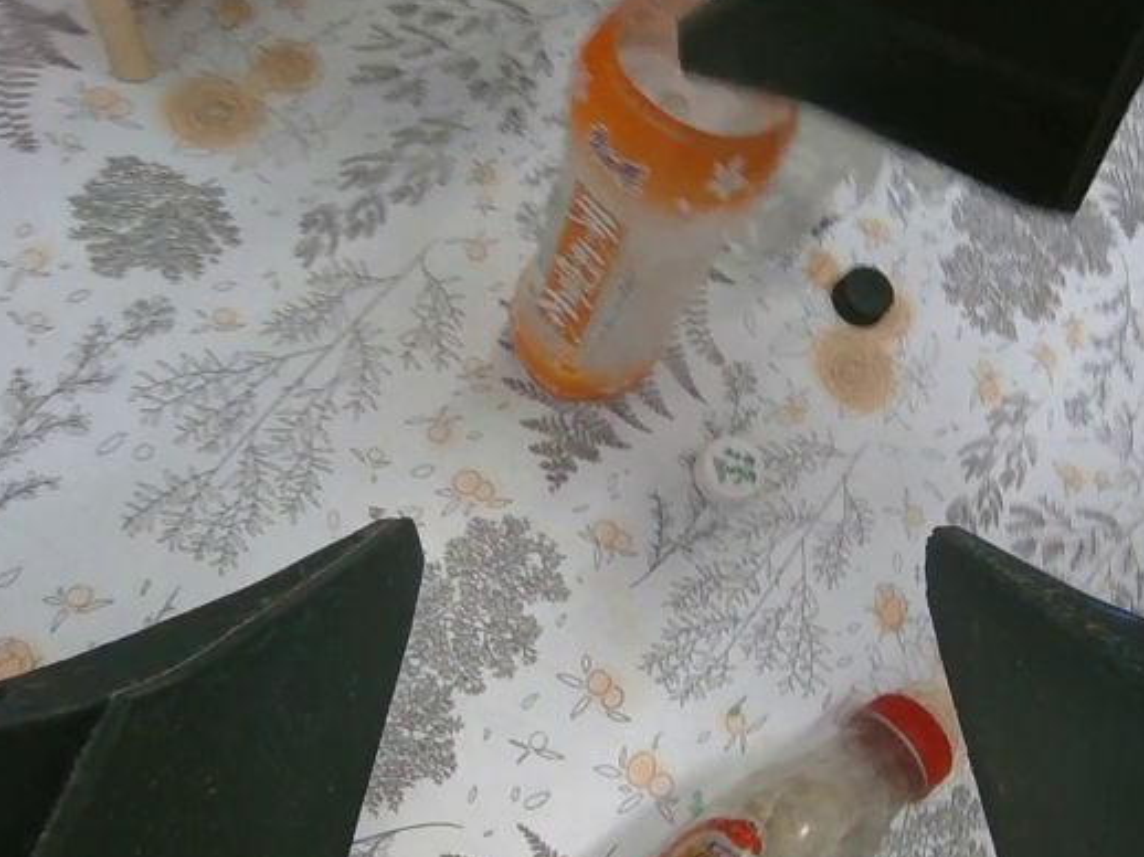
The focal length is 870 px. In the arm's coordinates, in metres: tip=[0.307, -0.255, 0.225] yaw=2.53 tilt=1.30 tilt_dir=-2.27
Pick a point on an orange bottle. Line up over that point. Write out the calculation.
Orange bottle: at (674, 153)
Going straight down, the gripper lands at: (518, 689)
Error right in the picture ≈ 0.009 m
Error up in the picture ≈ 0.115 m
Picture right, in the arm's axes = (cos(yaw), sin(yaw)) = (cos(2.53), sin(2.53)) = (-0.819, 0.574)
Picture up, in the arm's axes = (-sin(yaw), cos(yaw)) = (-0.574, -0.819)
Move = error right * picture right + error up * picture up = 0.009 * (-0.819, 0.574) + 0.115 * (-0.574, -0.819) = (-0.073, -0.089) m
Target = tip + move = (0.307, -0.255) + (-0.073, -0.089) = (0.234, -0.344) m
Distance to move = sqrt((-0.073)^2 + (-0.089)^2) = 0.115 m
Lined up before moving (within 0.02 m)? 0.115 >= 0.02, so no
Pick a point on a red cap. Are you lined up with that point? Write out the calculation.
Red cap: at (899, 712)
Going straight down, the gripper lands at: (518, 689)
Error right in the picture ≈ 0.144 m
Error up in the picture ≈ -0.007 m
Picture right, in the arm's axes = (cos(yaw), sin(yaw)) = (cos(2.53), sin(2.53)) = (-0.819, 0.574)
Picture up, in the arm's axes = (-sin(yaw), cos(yaw)) = (-0.574, -0.819)
Move = error right * picture right + error up * picture up = 0.144 * (-0.819, 0.574) + (-0.007) * (-0.574, -0.819) = (-0.114, 0.088) m
Target = tip + move = (0.307, -0.255) + (-0.114, 0.088) = (0.193, -0.167) m
Distance to move = sqrt((-0.114)^2 + 0.088^2) = 0.144 m
Lined up (within 0.02 m)? 0.144 >= 0.02, so no
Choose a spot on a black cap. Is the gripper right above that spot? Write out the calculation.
Black cap: at (864, 297)
Going straight down, the gripper lands at: (518, 689)
Error right in the picture ≈ 0.154 m
Error up in the picture ≈ 0.195 m
Picture right, in the arm's axes = (cos(yaw), sin(yaw)) = (cos(2.53), sin(2.53)) = (-0.819, 0.574)
Picture up, in the arm's axes = (-sin(yaw), cos(yaw)) = (-0.574, -0.819)
Move = error right * picture right + error up * picture up = 0.154 * (-0.819, 0.574) + 0.195 * (-0.574, -0.819) = (-0.238, -0.071) m
Target = tip + move = (0.307, -0.255) + (-0.238, -0.071) = (0.069, -0.326) m
Distance to move = sqrt((-0.238)^2 + (-0.071)^2) = 0.248 m
Lined up (within 0.02 m)? 0.248 >= 0.02, so no
